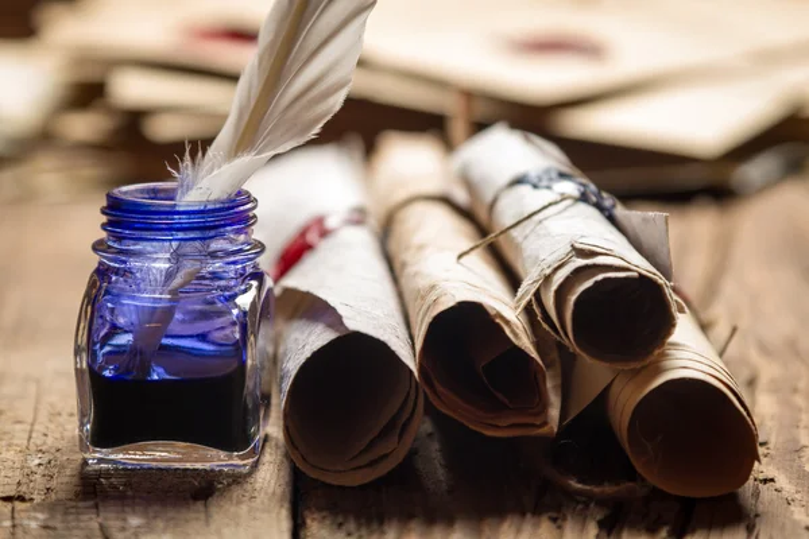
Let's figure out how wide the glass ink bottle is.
Around 41 mm

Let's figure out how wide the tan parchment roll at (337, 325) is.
Around 31 mm

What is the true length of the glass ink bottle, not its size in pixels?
Around 64 mm

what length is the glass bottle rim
Around 35 mm

